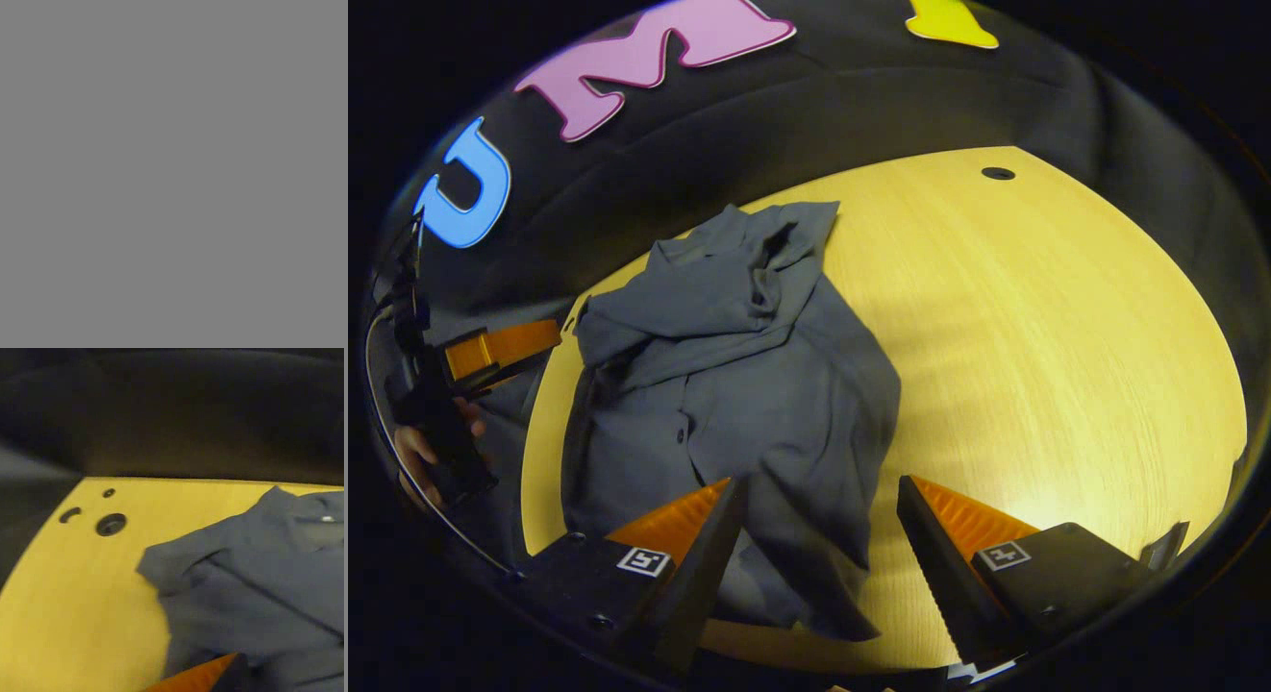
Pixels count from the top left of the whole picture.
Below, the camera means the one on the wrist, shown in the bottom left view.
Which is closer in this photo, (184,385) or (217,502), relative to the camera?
(184,385)

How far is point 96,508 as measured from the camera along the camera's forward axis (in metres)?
0.534

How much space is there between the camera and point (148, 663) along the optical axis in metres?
0.279

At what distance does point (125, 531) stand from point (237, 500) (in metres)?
0.186

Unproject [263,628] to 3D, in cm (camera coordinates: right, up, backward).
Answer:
(7.7, -11.6, -25.0)

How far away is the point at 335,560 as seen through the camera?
1.007 feet

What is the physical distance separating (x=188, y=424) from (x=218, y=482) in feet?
0.484

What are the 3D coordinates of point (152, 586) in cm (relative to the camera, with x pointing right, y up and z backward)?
(-2.8, -9.0, -36.3)

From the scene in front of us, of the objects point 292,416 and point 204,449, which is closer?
point 292,416

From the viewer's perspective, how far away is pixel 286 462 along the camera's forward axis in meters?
0.413

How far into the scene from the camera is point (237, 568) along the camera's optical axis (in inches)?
11.06

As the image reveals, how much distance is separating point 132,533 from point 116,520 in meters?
0.054

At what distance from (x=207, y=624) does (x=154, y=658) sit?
0.254 ft

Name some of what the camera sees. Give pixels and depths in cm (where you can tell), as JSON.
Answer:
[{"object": "grey collared garment", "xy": [323, 606], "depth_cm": 25.2}, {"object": "black cloth wall", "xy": [286, 411], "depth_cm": 33.4}, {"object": "yellow wooden table", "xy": [73, 624]}]

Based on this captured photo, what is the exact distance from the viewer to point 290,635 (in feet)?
0.788

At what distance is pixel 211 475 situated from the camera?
49.5 cm

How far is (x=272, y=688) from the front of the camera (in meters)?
0.213

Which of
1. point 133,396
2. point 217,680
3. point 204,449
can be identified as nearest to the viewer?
point 217,680
